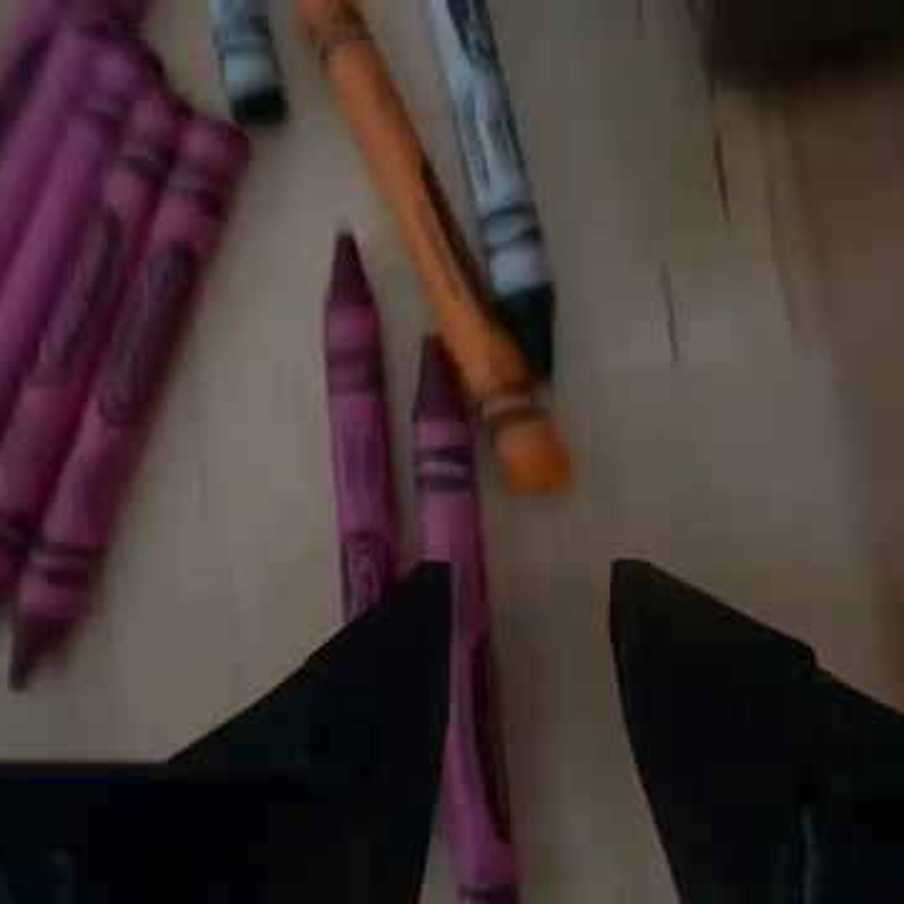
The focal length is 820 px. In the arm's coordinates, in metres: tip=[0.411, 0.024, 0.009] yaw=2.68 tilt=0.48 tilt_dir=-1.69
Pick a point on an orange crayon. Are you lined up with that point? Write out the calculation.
Orange crayon: at (528, 443)
Going straight down, the gripper lands at: (554, 597)
Error right in the image ≈ -0.003 m
Error up in the image ≈ 0.022 m
Image right, in the arm's axes = (cos(yaw), sin(yaw)) = (cos(2.68), sin(2.68)) = (-0.895, 0.445)
Image up, in the arm's axes = (-sin(yaw), cos(yaw)) = (-0.445, -0.895)
Move = error right × image right + error up × image up = -0.003 × (-0.895, 0.445) + 0.022 × (-0.445, -0.895) = (-0.007, -0.021) m
Target = tip + move = (0.411, 0.024) + (-0.007, -0.021) = (0.404, 0.003) m
Distance to move = √((-0.007)² + (-0.021)²) = 0.022 m
Lined up (within 0.02 m)? 0.022 ≥ 0.02, so no
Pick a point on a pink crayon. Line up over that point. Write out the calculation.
Pink crayon: at (21, 480)
Going straight down, the gripper lands at: (554, 597)
Error right in the image ≈ -0.080 m
Error up in the image ≈ 0.018 m
Image right, in the arm's axes = (cos(yaw), sin(yaw)) = (cos(2.68), sin(2.68)) = (-0.895, 0.445)
Image up, in the arm's axes = (-sin(yaw), cos(yaw)) = (-0.445, -0.895)
Move = error right × image right + error up × image up = -0.080 × (-0.895, 0.445) + 0.018 × (-0.445, -0.895) = (0.064, -0.052) m
Target = tip + move = (0.411, 0.024) + (0.064, -0.052) = (0.475, -0.028) m
Distance to move = √(0.064² + (-0.052)²) = 0.082 m
Lined up before moving (within 0.02 m)? 0.082 ≥ 0.02, so no
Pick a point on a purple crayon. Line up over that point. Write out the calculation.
Purple crayon: at (199, 192)
Going straight down, the gripper lands at: (554, 597)
Error right in the image ≈ -0.051 m
Error up in the image ≈ 0.060 m
Image right, in the arm's axes = (cos(yaw), sin(yaw)) = (cos(2.68), sin(2.68)) = (-0.895, 0.445)
Image up, in the arm's axes = (-sin(yaw), cos(yaw)) = (-0.445, -0.895)
Move = error right × image right + error up × image up = -0.051 × (-0.895, 0.445) + 0.060 × (-0.445, -0.895) = (0.019, -0.076) m
Target = tip + move = (0.411, 0.024) + (0.019, -0.076) = (0.430, -0.052) m
Distance to move = √(0.019² + (-0.076)²) = 0.078 m
Lined up before moving (within 0.02 m)? 0.078 ≥ 0.02, so no
